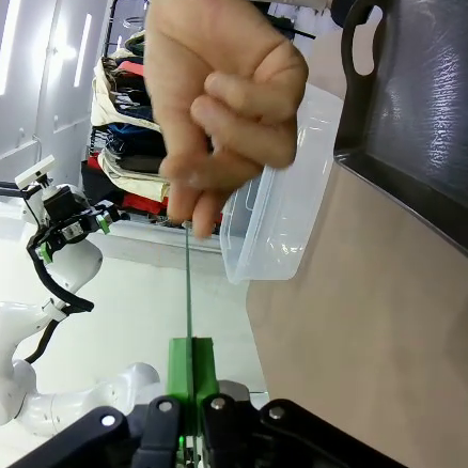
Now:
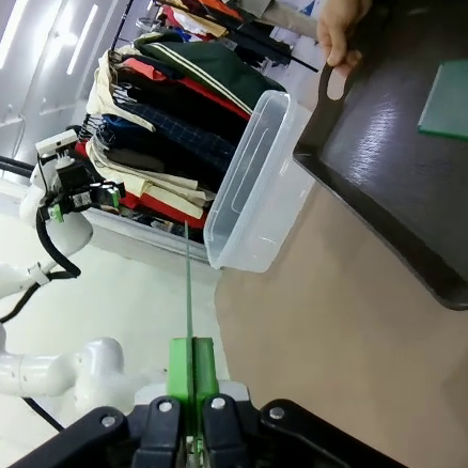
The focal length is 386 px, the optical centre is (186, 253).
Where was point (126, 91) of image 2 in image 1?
[128, 95]
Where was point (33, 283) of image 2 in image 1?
[50, 321]
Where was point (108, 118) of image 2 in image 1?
[114, 126]
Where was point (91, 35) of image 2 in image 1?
[91, 45]
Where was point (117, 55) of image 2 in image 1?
[111, 60]
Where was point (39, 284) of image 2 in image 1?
[56, 321]
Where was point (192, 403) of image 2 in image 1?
on the gripper
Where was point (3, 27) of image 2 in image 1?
out of view
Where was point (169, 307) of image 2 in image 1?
[210, 309]
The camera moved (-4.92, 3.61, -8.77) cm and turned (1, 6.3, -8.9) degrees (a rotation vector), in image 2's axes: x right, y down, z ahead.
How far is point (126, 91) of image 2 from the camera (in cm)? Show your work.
Same point in image 1: (128, 95)
Lens distortion: too large to triangulate
Estimated depth ≈ 172.3 cm
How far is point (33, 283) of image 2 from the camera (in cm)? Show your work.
Same point in image 1: (50, 321)
Lens distortion: too large to triangulate
Estimated depth ≈ 87.0 cm
